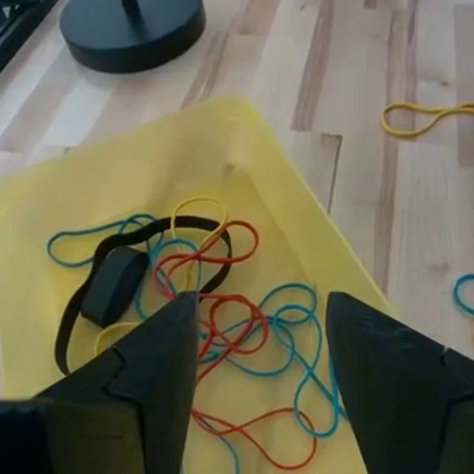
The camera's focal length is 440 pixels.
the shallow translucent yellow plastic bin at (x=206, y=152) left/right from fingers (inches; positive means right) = -0.9
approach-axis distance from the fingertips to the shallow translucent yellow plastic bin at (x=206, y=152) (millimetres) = 239
